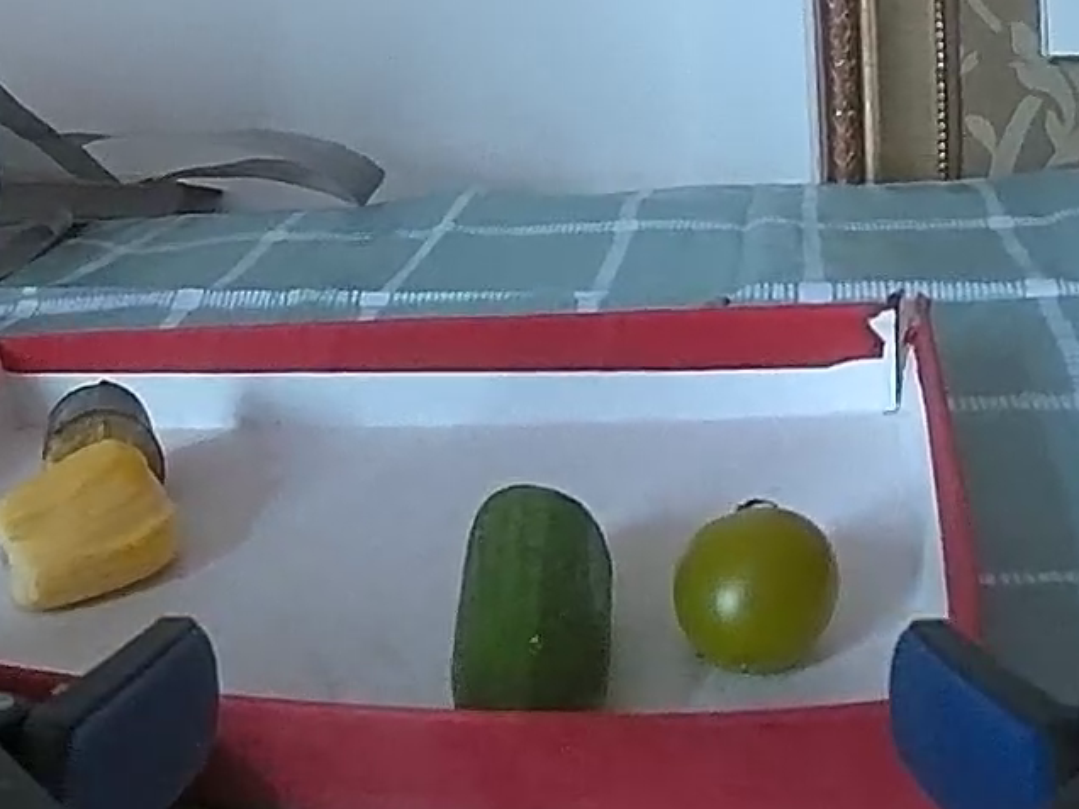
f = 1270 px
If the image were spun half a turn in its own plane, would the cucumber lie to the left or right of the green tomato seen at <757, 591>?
right
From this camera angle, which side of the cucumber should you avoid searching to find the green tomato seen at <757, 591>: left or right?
left
